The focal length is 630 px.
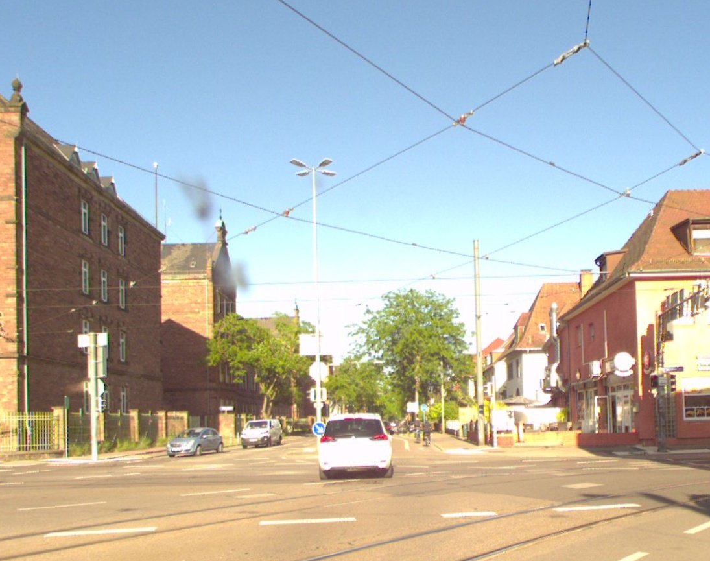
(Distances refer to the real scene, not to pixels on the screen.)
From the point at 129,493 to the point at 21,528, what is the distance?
14.3 feet

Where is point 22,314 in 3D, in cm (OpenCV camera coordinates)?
(-1729, 202, 3506)

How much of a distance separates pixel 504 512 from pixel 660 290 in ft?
68.7

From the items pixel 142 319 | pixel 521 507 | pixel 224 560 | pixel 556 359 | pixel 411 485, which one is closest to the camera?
pixel 224 560

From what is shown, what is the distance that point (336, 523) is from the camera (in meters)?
8.57

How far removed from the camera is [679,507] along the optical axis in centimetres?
903

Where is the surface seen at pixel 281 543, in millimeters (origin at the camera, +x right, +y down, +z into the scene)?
(-908, 3168, 7375)

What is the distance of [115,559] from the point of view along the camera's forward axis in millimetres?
6743

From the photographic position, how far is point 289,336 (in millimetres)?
72520

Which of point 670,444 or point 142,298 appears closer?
point 670,444

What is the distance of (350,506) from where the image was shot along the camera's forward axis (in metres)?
10.2

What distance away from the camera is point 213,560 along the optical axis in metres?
6.59

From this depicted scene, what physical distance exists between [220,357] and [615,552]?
60.9m

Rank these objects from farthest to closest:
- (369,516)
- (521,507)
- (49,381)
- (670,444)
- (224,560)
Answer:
(49,381), (670,444), (521,507), (369,516), (224,560)

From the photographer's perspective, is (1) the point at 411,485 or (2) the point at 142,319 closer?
(1) the point at 411,485

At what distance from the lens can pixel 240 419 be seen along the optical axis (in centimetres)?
6946

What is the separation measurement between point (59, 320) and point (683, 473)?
116 feet

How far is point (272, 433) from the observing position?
42.3 meters

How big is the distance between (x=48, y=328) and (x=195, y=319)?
104ft

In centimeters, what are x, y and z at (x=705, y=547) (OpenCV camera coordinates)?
(395, 291, 631)

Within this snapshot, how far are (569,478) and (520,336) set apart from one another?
44.7 meters

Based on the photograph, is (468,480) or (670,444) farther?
(670,444)

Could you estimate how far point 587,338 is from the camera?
1357 inches
